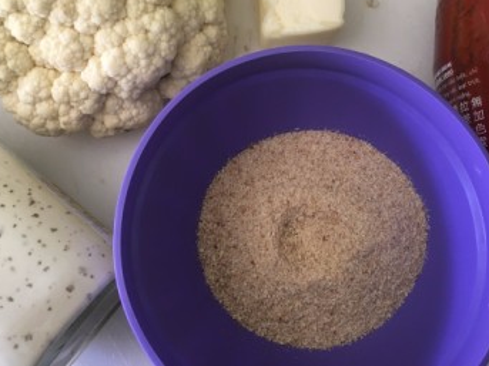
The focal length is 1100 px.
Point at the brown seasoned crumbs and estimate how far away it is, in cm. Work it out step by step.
Position in the image: (312, 239)
Endpoints: (198, 239), (426, 237)
Apparent size = √((426 - 198)² + (239 - 237)²) = 228 px
True size ≈ 9.4 cm
Depth = focal length · true size / apparent size = 1100 · 9.4 / 228 = 45.4 cm
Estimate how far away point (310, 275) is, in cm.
44.4
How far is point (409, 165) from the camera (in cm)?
45.7
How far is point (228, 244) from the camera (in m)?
0.454
